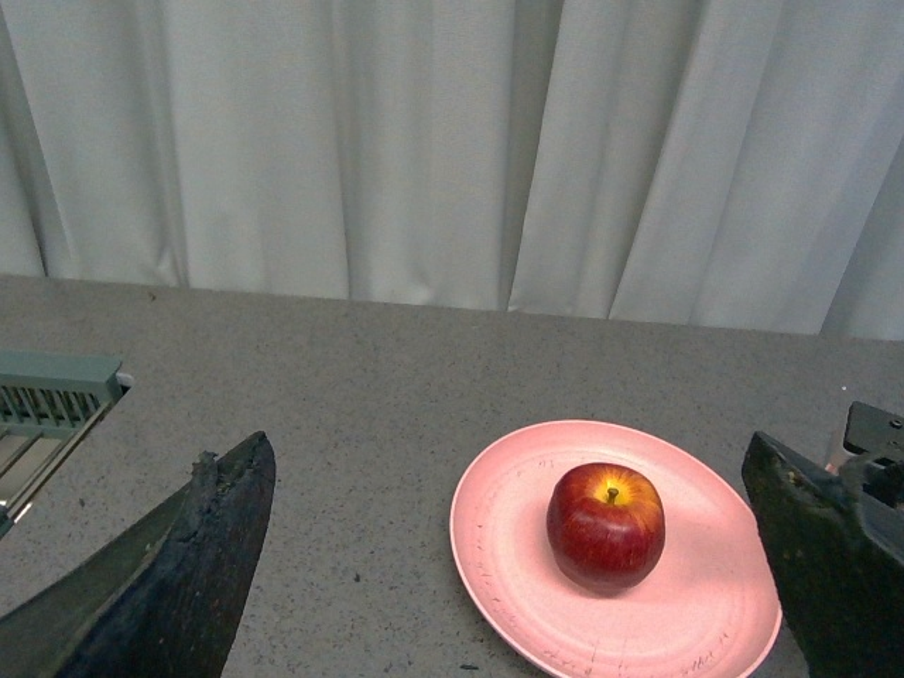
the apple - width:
7.4 cm
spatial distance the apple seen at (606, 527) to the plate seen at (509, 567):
8.4 cm
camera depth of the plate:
39.6 cm
